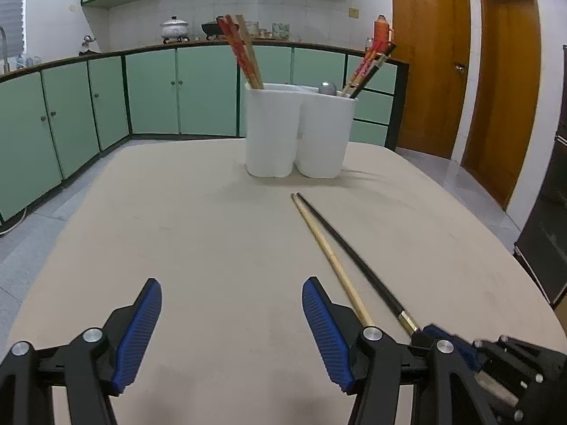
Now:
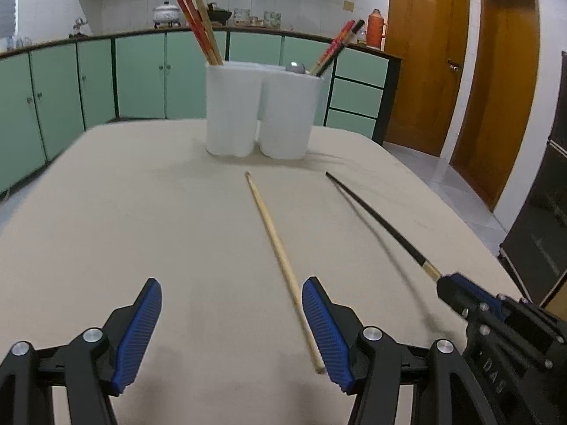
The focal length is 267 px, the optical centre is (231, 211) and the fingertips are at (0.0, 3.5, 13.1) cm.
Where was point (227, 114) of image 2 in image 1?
[267, 136]
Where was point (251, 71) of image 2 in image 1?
[291, 94]
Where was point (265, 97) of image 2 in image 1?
[303, 118]
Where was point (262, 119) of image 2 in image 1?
[300, 140]
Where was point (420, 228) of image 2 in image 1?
[449, 238]
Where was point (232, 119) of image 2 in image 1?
[274, 141]
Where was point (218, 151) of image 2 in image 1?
[258, 172]
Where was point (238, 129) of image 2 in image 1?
[279, 150]
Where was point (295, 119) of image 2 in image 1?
[332, 139]
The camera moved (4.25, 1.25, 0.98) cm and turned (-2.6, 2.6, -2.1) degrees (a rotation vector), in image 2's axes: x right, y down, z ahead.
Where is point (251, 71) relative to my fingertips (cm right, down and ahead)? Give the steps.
Same point in image 1: (291, 94)
Lens distortion: too large to triangulate
Depth by eye ≈ 28.6 cm
Right of the camera ≈ 2.4 cm
Down from the camera ≈ -16.8 cm
Offset = (right, down, depth) - fingertips = (2.4, -16.8, 28.6) - (0.0, 3.5, 13.1) = (2.4, -20.3, 15.5) cm
Between the fingers? no
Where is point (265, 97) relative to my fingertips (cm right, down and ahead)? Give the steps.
Same point in image 1: (303, 118)
Lens distortion: too large to triangulate
Depth by eye ≈ 31.3 cm
Right of the camera ≈ 4.2 cm
Down from the camera ≈ -14.4 cm
Offset = (right, down, depth) - fingertips = (4.2, -14.4, 31.3) - (0.0, 3.5, 13.1) = (4.2, -17.9, 18.2) cm
Between the fingers? no
